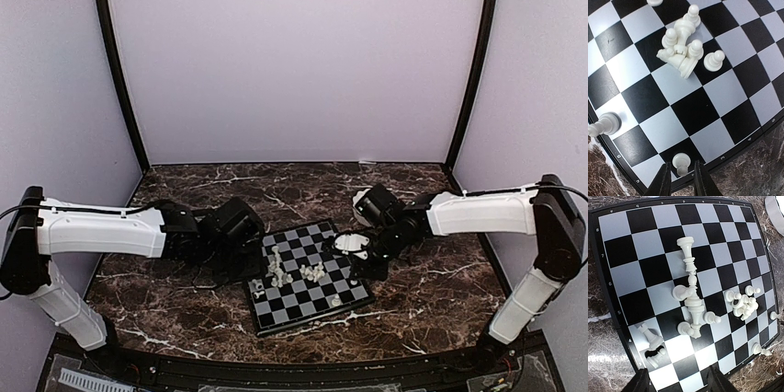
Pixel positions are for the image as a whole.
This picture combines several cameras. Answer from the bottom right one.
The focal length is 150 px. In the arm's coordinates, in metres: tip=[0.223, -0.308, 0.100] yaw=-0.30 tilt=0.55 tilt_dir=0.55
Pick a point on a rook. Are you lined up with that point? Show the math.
Rook: pixel (648, 336)
Where the gripper would land: (658, 349)
Gap right in the picture ≈ -0.008 m
Gap up in the picture ≈ 0.013 m
Picture right, in the arm's axes = (cos(yaw), sin(yaw)) = (cos(-0.30), sin(-0.30)) = (0.955, -0.296)
Picture up, in the arm's axes = (-sin(yaw), cos(yaw)) = (0.296, 0.955)
Move = gap right × picture right + gap up × picture up = -0.008 × (0.955, -0.296) + 0.013 × (0.296, 0.955) = (-0.004, 0.015) m
Target = tip + move = (0.223, -0.308) + (-0.004, 0.015) = (0.219, -0.293) m
Distance to move = √((-0.004)² + 0.015²) = 0.016 m
Lined up (within 0.02 m)? 0.016 < 0.02, so yes
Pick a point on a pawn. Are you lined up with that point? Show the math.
Pawn: pixel (759, 349)
Where the gripper would land: (658, 349)
Gap right in the picture ≈ 0.171 m
Gap up in the picture ≈ -0.037 m
Picture right, in the arm's axes = (cos(yaw), sin(yaw)) = (cos(-0.30), sin(-0.30)) = (0.955, -0.296)
Picture up, in the arm's axes = (-sin(yaw), cos(yaw)) = (0.296, 0.955)
Move = gap right × picture right + gap up × picture up = 0.171 × (0.955, -0.296) + (-0.037) × (0.296, 0.955) = (0.152, -0.086) m
Target = tip + move = (0.223, -0.308) + (0.152, -0.086) = (0.375, -0.394) m
Distance to move = √(0.152² + (-0.086)²) = 0.175 m
Lined up (within 0.02 m)? 0.175 ≥ 0.02, so no
